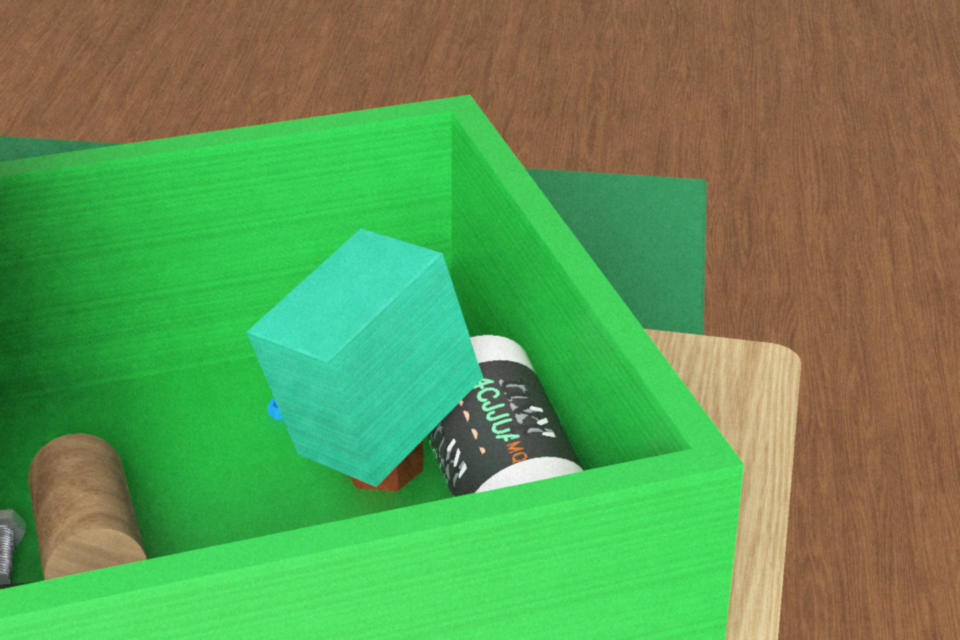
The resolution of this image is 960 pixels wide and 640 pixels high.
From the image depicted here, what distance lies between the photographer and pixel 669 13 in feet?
10.720

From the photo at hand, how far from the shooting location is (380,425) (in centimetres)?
71.0

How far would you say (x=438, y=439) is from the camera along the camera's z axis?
0.754 m

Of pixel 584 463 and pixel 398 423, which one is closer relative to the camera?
pixel 398 423

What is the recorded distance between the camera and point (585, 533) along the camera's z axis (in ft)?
2.130

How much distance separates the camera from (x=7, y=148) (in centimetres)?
110.1

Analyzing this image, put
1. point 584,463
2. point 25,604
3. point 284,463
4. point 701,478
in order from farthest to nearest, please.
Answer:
point 284,463
point 584,463
point 701,478
point 25,604

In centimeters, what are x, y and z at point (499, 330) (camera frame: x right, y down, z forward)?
(0.9, 0.5, 86.5)

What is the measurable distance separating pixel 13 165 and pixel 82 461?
5.87 inches

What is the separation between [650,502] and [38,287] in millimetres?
340

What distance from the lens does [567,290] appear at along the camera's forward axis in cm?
76.3

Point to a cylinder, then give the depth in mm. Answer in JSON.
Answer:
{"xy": [82, 507], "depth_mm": 730}

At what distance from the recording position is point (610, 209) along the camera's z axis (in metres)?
1.048

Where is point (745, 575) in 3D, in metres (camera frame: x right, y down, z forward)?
(0.111, 0.107, 0.789)

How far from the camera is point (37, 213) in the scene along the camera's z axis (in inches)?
32.98

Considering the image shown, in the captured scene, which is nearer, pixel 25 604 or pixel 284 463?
pixel 25 604

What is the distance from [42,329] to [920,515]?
1.452 metres

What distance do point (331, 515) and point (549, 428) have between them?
12.5cm
